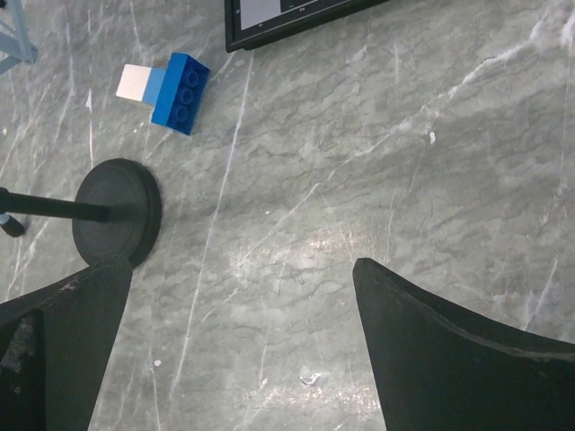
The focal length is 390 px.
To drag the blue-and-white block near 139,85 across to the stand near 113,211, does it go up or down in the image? Down
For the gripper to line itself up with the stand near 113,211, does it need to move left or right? Left
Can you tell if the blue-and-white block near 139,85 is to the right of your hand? No
